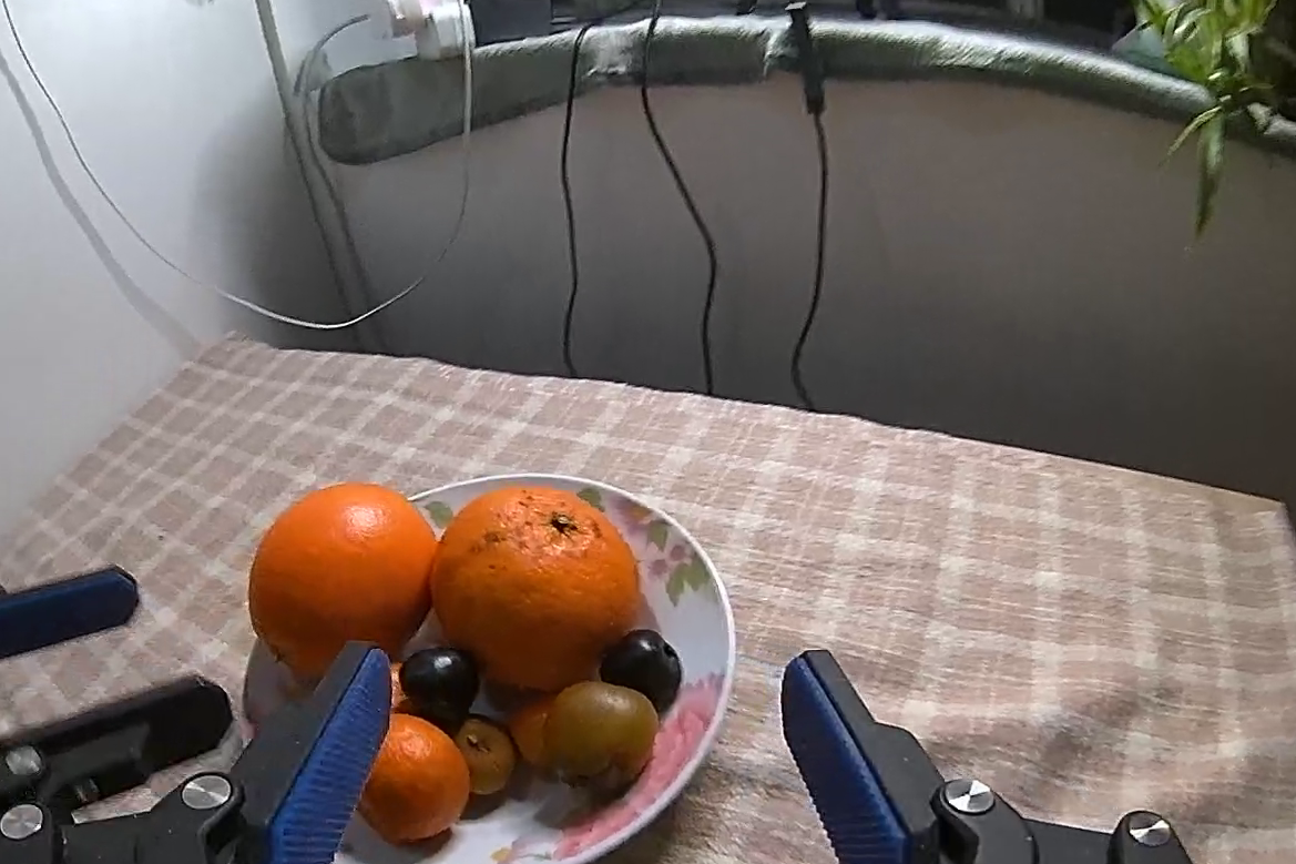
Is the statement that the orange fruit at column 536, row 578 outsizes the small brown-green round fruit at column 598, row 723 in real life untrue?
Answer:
no
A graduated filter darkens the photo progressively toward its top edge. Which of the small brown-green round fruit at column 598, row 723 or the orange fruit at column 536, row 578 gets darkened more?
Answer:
the orange fruit
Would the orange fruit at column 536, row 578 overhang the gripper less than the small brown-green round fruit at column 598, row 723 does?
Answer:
no
